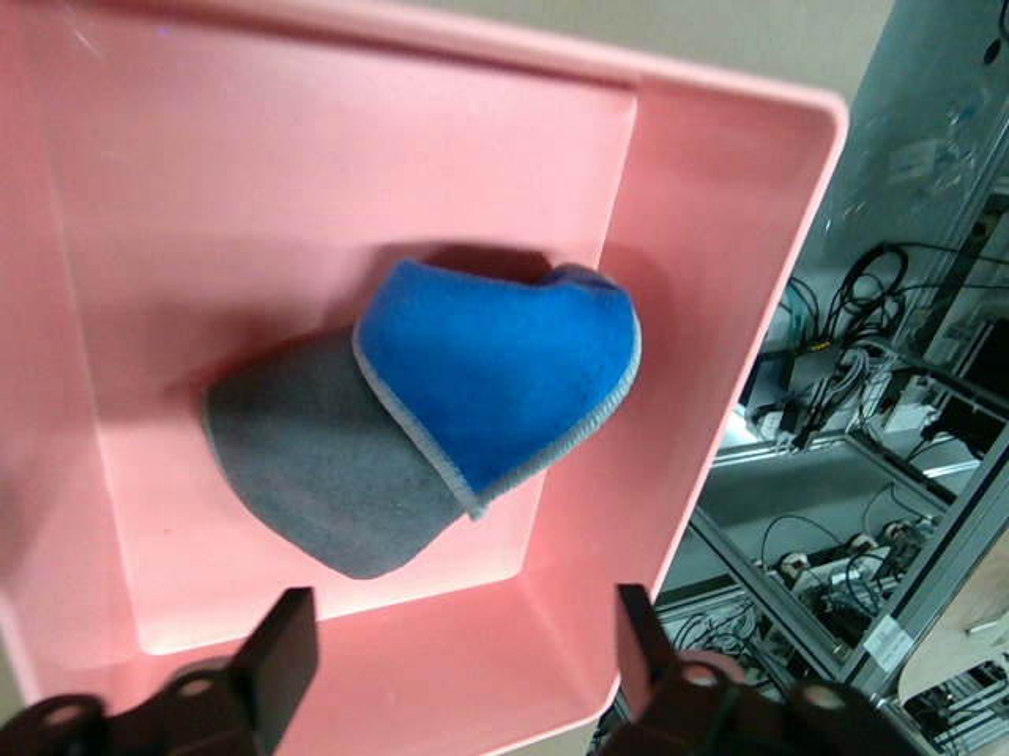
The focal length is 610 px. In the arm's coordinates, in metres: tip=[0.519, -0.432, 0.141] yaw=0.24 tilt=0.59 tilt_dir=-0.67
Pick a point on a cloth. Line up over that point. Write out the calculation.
Cloth: at (426, 426)
Spot straight below the gripper: (389, 425)
Gap right in the picture ~ 0.012 m
Gap up in the picture ~ 0.003 m
Picture right, in the arm's axes = (cos(yaw), sin(yaw)) = (cos(0.24), sin(0.24)) = (0.971, 0.238)
Picture up, in the arm's axes = (-sin(yaw), cos(yaw)) = (-0.238, 0.971)
Move = gap right * picture right + gap up * picture up = 0.012 * (0.971, 0.238) + 0.003 * (-0.238, 0.971) = (0.011, 0.006) m
New position = tip + move = (0.519, -0.432) + (0.011, 0.006) = (0.530, -0.426) m
Distance to move = sqrt(0.011**2 + 0.006**2) = 0.013 m
Lined up before the move (within 0.02 m)? 0.013 < 0.02, so yes
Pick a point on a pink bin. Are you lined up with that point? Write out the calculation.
Pink bin: at (743, 284)
Spot straight below the gripper: (389, 425)
Gap right in the picture ~ 0.133 m
Gap up in the picture ~ 0.046 m
Picture right, in the arm's axes = (cos(yaw), sin(yaw)) = (cos(0.24), sin(0.24)) = (0.971, 0.238)
Picture up, in the arm's axes = (-sin(yaw), cos(yaw)) = (-0.238, 0.971)
Move = gap right * picture right + gap up * picture up = 0.133 * (0.971, 0.238) + 0.046 * (-0.238, 0.971) = (0.118, 0.076) m
New position = tip + move = (0.519, -0.432) + (0.118, 0.076) = (0.637, -0.356) m
Distance to move = sqrt(0.118**2 + 0.076**2) = 0.140 m
Lined up (within 0.02 m)? 0.140 >= 0.02, so no
